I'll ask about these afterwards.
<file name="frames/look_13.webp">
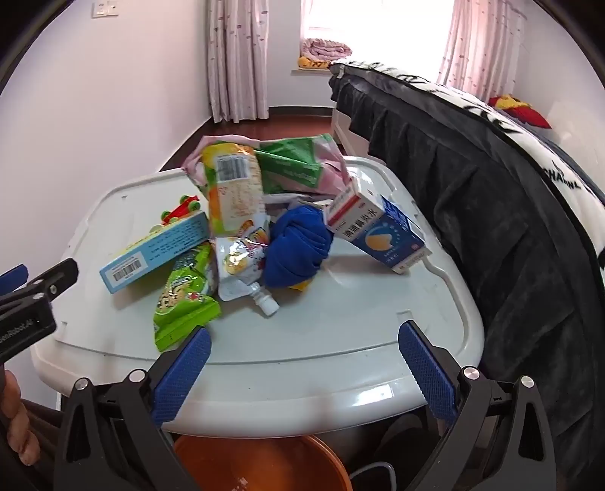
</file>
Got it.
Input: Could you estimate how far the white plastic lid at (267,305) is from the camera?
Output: About 8.5 in
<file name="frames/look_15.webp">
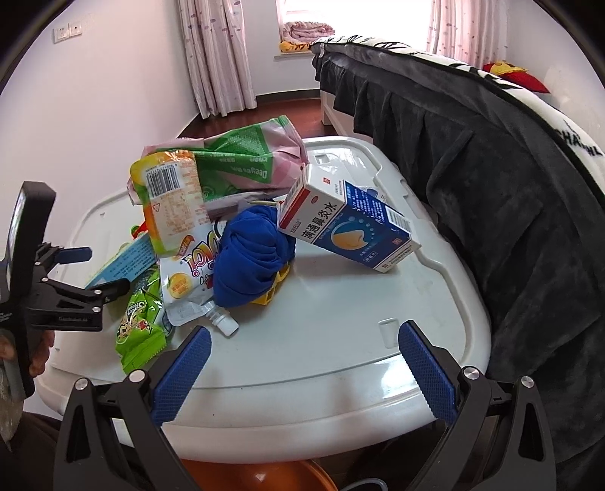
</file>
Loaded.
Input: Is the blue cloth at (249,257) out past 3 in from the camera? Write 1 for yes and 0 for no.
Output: 1
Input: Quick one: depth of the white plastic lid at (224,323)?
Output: About 7.3 in
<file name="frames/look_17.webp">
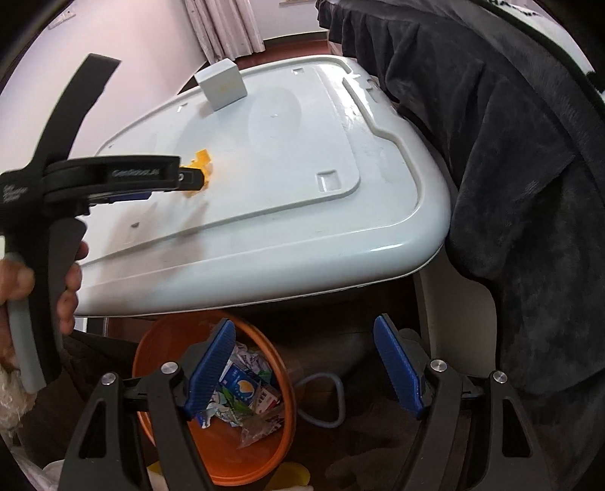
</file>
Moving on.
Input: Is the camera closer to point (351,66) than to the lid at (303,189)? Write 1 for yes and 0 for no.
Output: 0
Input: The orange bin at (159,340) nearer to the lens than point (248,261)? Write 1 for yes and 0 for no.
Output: 0
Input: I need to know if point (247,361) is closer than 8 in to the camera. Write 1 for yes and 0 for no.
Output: 0
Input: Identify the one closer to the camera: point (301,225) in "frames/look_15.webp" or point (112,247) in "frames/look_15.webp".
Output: Point (301,225) in "frames/look_15.webp"
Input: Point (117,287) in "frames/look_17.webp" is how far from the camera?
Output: About 7.4 in
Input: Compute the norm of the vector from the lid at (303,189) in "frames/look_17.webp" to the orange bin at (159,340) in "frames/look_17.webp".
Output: About 11.2 in
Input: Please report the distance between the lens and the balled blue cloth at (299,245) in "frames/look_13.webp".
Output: About 7.4 in
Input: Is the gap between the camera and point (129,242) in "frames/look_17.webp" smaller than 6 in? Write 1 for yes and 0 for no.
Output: 0
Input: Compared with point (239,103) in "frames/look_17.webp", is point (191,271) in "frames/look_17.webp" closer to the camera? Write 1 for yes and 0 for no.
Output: 1
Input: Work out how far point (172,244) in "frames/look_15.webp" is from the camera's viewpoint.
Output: About 6.3 in
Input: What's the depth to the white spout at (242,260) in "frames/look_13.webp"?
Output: About 7.7 in
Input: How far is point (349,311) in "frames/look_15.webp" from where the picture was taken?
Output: About 7.9 in
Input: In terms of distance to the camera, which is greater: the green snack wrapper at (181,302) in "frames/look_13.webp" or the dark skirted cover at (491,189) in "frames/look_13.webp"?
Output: The dark skirted cover
